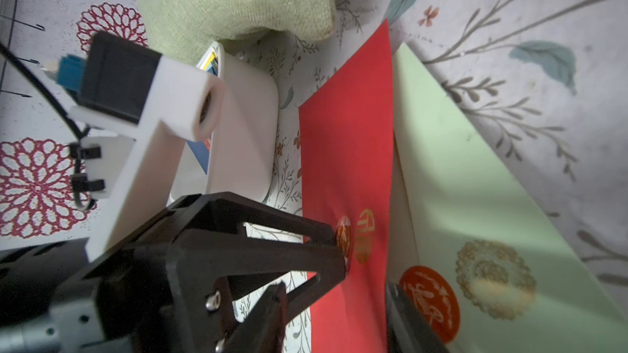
how much do we shift the wrist sideways to center the fingers on the green envelope at (543, 325)
Answer: Right 2.9 inches
Would the gripper still be short of the red envelope at (346, 114) after advancing 8 inches in the direction it points? Answer yes or no.
Answer: No
What move in the plane normal to the approach direction makes the tool tip face the red envelope at (346, 114) head-on?
Answer: Right 0.3 inches; up 1.8 inches
